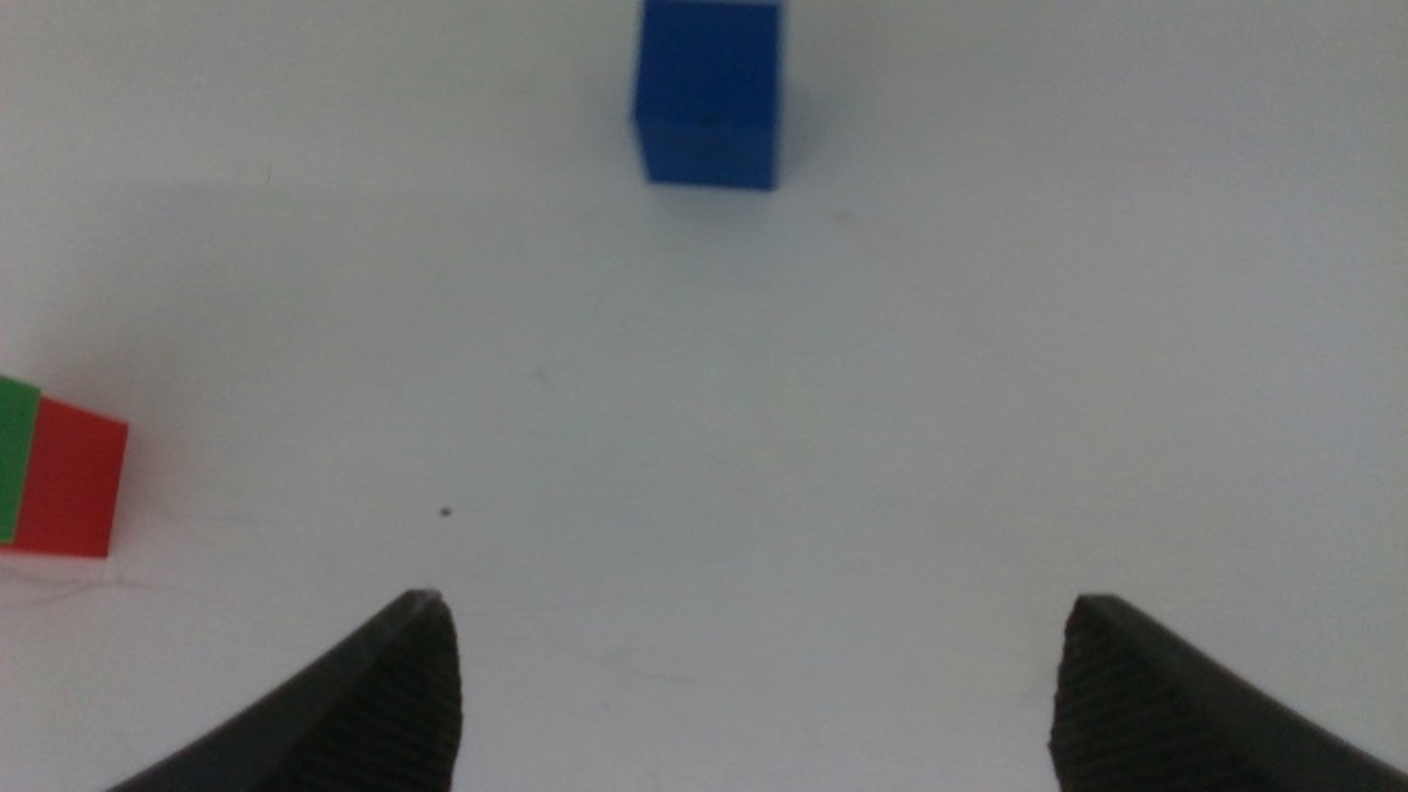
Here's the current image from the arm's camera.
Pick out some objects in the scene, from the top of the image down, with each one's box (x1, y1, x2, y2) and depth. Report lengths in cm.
blue block: [634, 0, 783, 189], 32.6 cm
green block: [0, 376, 40, 543], 29.9 cm
red block: [0, 396, 128, 557], 32.6 cm

